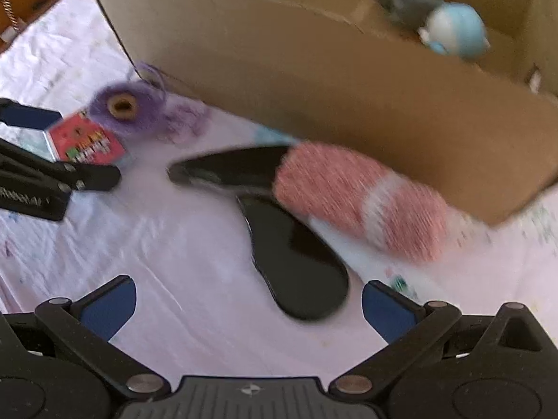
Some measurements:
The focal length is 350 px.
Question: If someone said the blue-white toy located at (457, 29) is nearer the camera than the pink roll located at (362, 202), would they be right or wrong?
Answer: Wrong

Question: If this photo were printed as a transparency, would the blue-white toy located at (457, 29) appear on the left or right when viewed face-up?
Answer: Right

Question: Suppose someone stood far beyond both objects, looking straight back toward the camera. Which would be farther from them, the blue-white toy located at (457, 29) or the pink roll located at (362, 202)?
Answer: The pink roll

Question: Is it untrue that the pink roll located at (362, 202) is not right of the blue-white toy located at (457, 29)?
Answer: No

